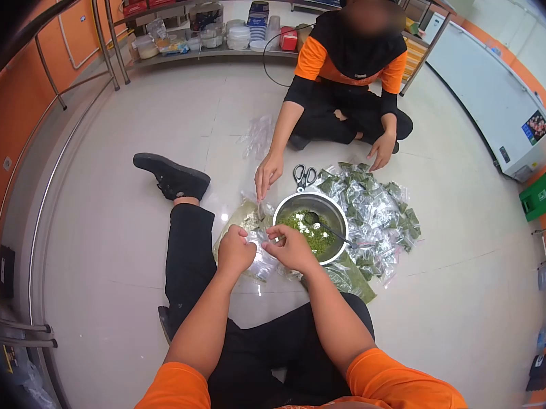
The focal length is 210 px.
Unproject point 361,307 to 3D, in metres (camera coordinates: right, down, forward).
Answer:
(0.223, 0.265, 0.459)

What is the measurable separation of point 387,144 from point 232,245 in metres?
0.59

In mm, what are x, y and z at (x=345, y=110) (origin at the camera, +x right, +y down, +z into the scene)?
(291, -387, 766)

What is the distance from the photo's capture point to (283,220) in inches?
26.16

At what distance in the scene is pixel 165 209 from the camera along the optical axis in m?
0.62

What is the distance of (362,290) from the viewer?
55.9 centimetres

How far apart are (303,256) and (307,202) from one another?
28.5cm

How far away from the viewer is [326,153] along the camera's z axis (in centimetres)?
83.0

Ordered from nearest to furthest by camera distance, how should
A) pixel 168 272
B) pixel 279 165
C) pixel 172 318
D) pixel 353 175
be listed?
pixel 172 318 < pixel 168 272 < pixel 279 165 < pixel 353 175

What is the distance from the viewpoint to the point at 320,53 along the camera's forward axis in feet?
1.82

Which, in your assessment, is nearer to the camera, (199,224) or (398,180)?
(199,224)

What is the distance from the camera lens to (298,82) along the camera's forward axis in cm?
61.3

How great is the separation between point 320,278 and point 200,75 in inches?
44.89

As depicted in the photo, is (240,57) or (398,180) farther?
(240,57)

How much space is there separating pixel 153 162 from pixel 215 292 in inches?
17.77

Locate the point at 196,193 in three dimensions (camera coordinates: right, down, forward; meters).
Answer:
(-0.247, -0.038, 0.648)

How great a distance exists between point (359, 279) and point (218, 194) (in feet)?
1.75

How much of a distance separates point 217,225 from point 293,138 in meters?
0.41

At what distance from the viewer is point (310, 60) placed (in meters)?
0.56

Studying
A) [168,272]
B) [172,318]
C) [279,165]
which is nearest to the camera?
[172,318]

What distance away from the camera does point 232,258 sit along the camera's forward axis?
42.7cm

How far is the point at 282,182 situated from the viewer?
2.434 feet

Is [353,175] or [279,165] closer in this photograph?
[279,165]
